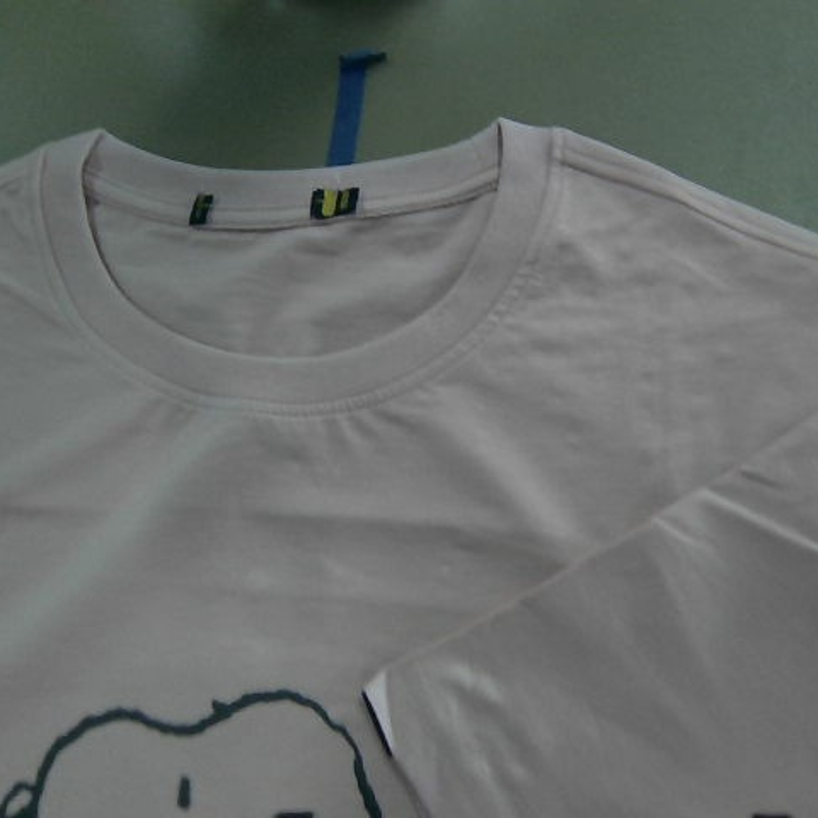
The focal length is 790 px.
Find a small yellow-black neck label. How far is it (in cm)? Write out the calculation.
Position in the image: (329, 203)
Edges: (310, 204), (356, 202)
Apparent size = √((356 − 310)² + (204 − 202)²) = 46 px
Physical size ≈ 1.6 cm
Depth = focal length × physical size ÷ apparent size = 790 × 1.6 ÷ 46 = 27.5 cm
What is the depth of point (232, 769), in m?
0.230
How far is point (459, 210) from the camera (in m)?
0.272
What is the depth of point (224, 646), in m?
0.240
